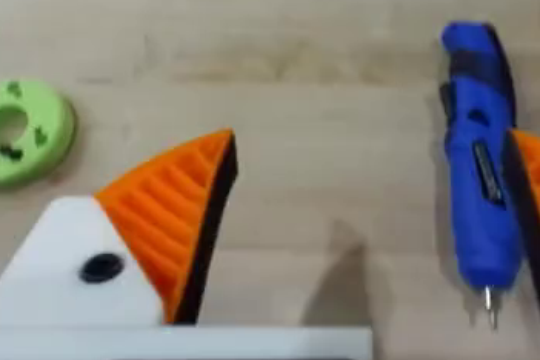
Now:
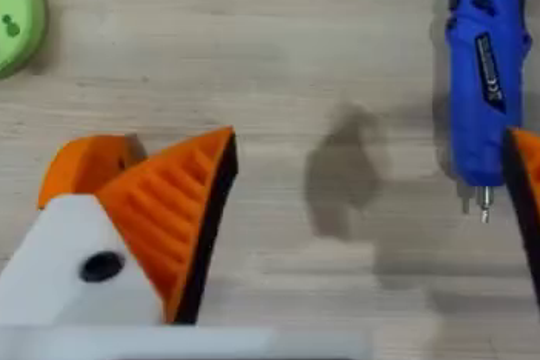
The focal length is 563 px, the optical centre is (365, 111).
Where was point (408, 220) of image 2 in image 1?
[413, 339]
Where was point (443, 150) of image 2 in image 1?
[447, 258]
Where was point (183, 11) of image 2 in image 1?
[201, 131]
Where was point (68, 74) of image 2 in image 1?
[84, 185]
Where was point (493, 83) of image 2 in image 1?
[491, 184]
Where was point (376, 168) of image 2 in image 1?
[378, 281]
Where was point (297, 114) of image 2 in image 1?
[301, 226]
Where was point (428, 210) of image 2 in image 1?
[434, 327]
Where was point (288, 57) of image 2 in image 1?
[295, 172]
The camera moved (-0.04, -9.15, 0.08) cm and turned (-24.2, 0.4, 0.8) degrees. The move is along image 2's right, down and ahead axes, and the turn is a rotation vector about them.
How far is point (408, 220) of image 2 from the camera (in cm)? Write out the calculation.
Same point in image 1: (413, 339)
Lens distortion: small
With the camera's turn undone = (413, 339) rotated by (24.2, -0.4, -0.8) degrees = (407, 89)
Parallax in y = 89 - 220 = -131 px
Pixels from centre = 89 - 111 = -22 px
Depth = (focal length * move down - pixels from centre * move ahead) / parallax = (563 * (-9.15) - (-22) * 0.08) / (-131) = (-5151.45 - (-1.76)) / (-131) = -5149.69 / (-131) = 39.3 cm
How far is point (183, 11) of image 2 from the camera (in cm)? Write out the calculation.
Same point in image 1: (201, 131)
Lens distortion: small
With the camera's turn undone = (201, 131) rotated by (24.2, -0.4, -0.8) degrees = (182, -116)
Parallax in y = -116 - 11 = -127 px
Pixels from centre = -116 - 111 = -227 px
Depth = (focal length * move down - pixels from centre * move ahead) / parallax = (563 * (-9.15) - (-227) * 0.08) / (-127) = (-5151.45 - (-18.16)) / (-127) = -5133.29 / (-127) = 40.4 cm
